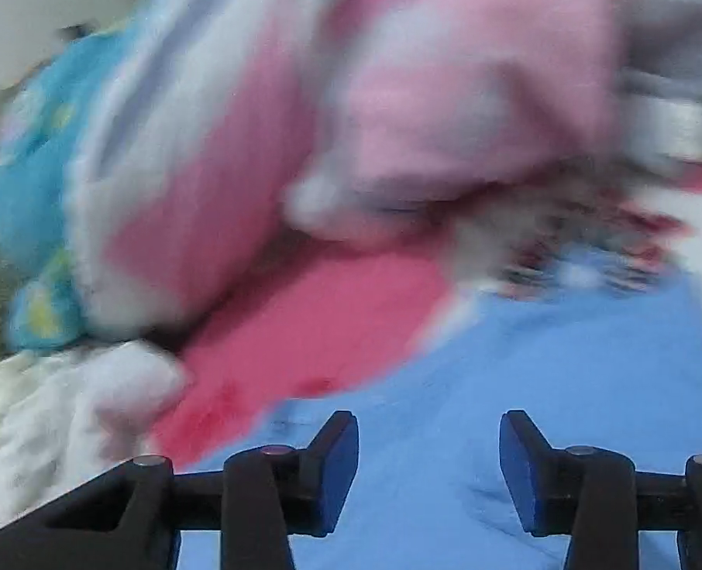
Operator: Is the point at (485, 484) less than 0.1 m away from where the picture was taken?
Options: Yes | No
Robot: No
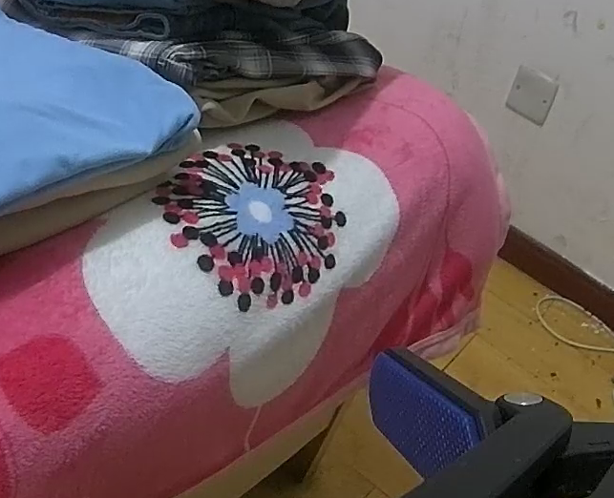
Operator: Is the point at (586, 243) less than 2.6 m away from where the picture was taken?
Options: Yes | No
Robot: Yes
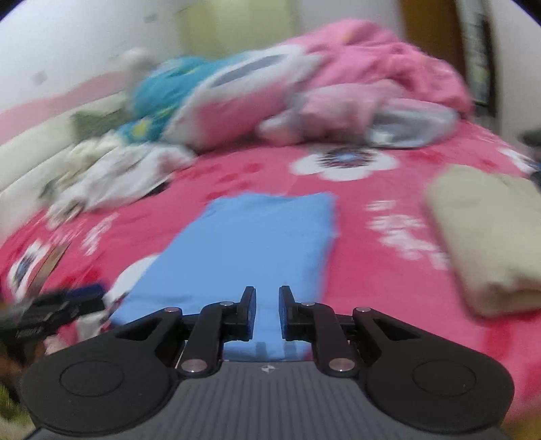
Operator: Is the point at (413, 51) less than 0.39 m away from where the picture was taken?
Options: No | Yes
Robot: No
